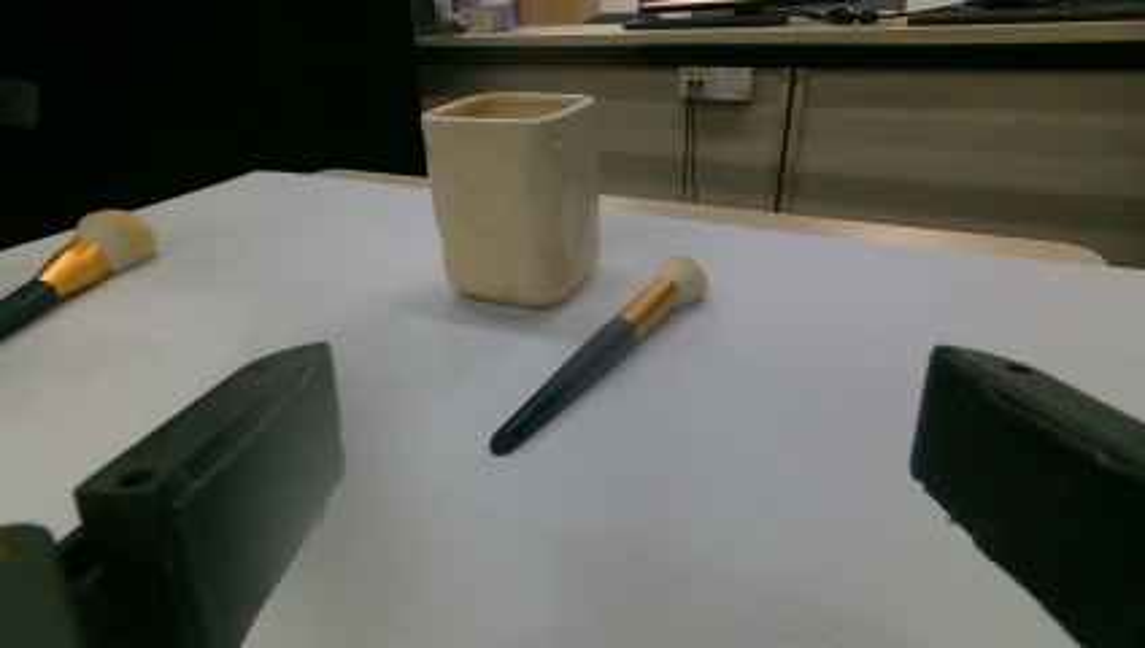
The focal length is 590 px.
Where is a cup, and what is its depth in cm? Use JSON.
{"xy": [511, 141], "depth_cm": 29.3}
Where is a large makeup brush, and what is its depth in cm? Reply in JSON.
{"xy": [679, 290], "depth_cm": 32.8}
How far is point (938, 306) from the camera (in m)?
0.321
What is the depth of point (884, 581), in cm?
18.1
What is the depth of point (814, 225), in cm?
50.8
